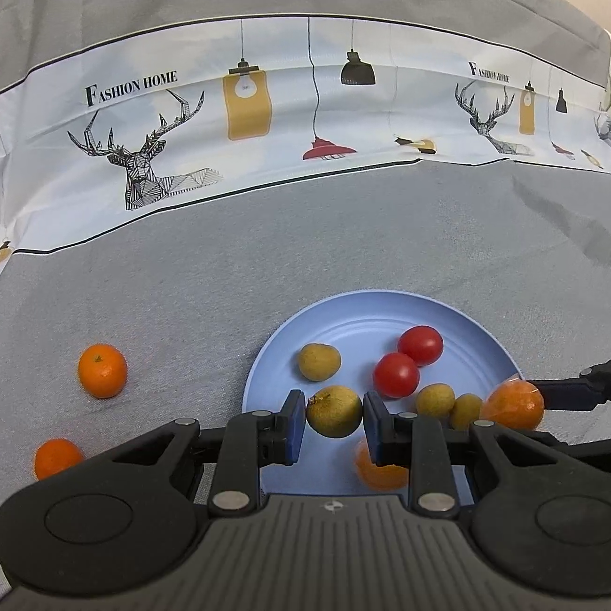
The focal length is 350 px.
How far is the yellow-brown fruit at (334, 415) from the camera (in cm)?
14.8
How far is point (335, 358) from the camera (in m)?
0.238
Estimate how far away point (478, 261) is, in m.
0.350
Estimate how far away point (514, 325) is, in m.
0.300
